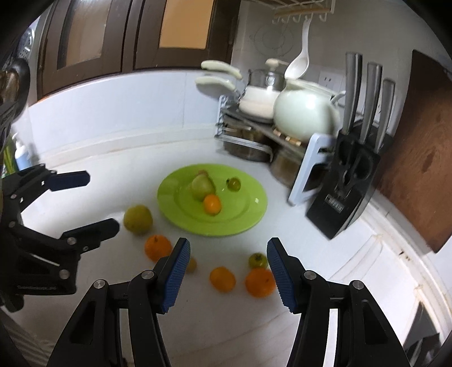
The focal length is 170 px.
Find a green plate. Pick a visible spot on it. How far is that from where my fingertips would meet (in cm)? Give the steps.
Where the fingertips would meet: pixel (229, 241), depth ≈ 12.9 cm
Green plate: pixel (243, 208), depth ≈ 33.9 cm
Ahead = object depth − fingertip depth = 33.9 − 12.9 = 21.0 cm
Right of the fingertips ≈ 2.9 cm
Down from the fingertips ≈ -0.8 cm
Straight-line distance = √(ahead² + right² + down²) = √(21.0² + 2.9² + (-0.8)²) = 21.2 cm
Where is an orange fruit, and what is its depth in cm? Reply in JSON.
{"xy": [259, 282], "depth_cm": 19.5}
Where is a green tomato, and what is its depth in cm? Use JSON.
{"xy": [258, 260], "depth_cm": 23.0}
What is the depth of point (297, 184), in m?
0.328
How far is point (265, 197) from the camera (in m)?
0.352
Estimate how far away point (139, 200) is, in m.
0.326
